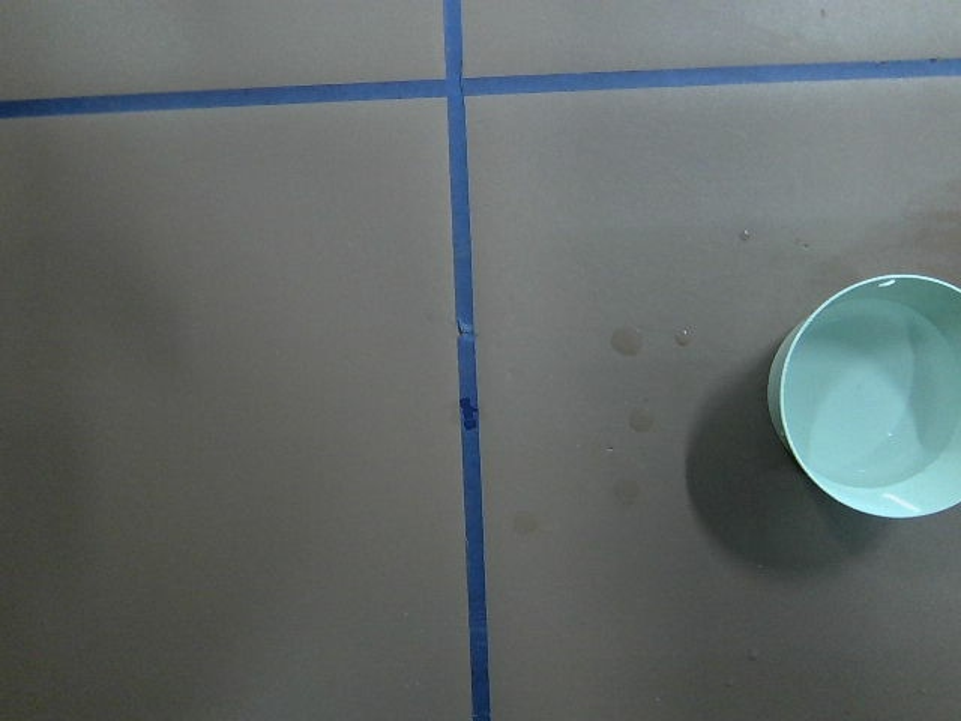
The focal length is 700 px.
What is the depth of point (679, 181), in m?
0.380
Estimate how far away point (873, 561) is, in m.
0.380
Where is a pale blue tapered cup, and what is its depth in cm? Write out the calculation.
Location: (865, 376)
Opposite edges: (864, 281), (864, 511)
Size in pixels = 511 - 281 = 230 px
Physical size ≈ 11.5 cm
Distance from the camera = focal length * physical size / size in pixels = 700 * 11.5 / 230 = 35.0 cm
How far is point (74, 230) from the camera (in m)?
0.381
